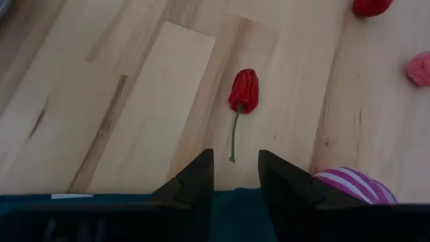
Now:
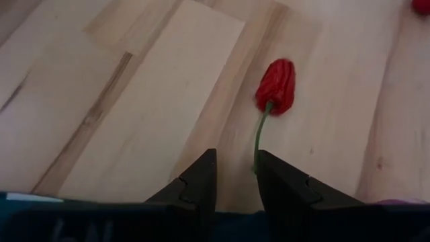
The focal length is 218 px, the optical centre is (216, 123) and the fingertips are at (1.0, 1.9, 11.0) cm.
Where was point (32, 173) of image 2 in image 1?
[65, 177]
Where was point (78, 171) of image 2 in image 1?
[100, 173]
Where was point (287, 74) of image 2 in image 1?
[250, 82]
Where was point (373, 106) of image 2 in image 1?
[322, 97]
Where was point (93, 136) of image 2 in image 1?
[107, 144]
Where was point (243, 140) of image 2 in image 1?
[222, 136]
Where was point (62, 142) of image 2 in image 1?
[84, 152]
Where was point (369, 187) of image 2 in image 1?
[319, 161]
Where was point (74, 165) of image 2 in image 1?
[96, 168]
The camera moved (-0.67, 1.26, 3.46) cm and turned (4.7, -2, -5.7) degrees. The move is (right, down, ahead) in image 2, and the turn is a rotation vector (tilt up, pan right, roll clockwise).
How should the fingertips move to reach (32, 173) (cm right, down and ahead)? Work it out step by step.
Match in image 1: (65, 177)
Lens distortion: small
With the camera's turn undone = (65, 177) rotated by (-4.7, 2, 5.7) degrees = (68, 180)
Shift in x = 68 - 32 = 36 px
Pixels from centre = 68 - 216 = -148 px
Depth = (focal length · move right - pixels from centre · move ahead) / shift = (218 · (-0.67) - (-148) · 3.46) / 36 = (-146.06 - (-512.08)) / 36 = 366.02 / 36 = 10.2 cm
Right of the camera = (x - centre x) · depth / focal length = (32 - 216) · 10.2 / 218 = -8.6 cm
Down from the camera = (y - centre y) · depth / focal length = (173 - 123) · 10.2 / 218 = 2.3 cm
Offset = (right, down, depth) - fingertips = (-8.6, 2.3, 10.2) - (1.0, 1.9, 11.0) = (-9.6, 0.4, -0.8) cm
Between the fingers? no
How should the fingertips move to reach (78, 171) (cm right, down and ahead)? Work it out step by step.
Match in image 1: (100, 173)
Lens distortion: small
With the camera's turn undone = (100, 173) rotated by (-4.7, 2, 5.7) degrees = (102, 180)
Shift in x = 102 - 78 = 24 px
Pixels from centre = 102 - 216 = -114 px
Depth = (focal length · move right - pixels from centre · move ahead) / shift = (218 · (-0.67) - (-114) · 3.46) / 24 = (-146.06 - (-394.44)) / 24 = 248.38 / 24 = 10.3 cm
Right of the camera = (x - centre x) · depth / focal length = (78 - 216) · 10.3 / 218 = -6.5 cm
Down from the camera = (y - centre y) · depth / focal length = (171 - 123) · 10.3 / 218 = 2.3 cm
Offset = (right, down, depth) - fingertips = (-6.5, 2.3, 10.3) - (1.0, 1.9, 11.0) = (-7.5, 0.4, -0.7) cm
Between the fingers? no
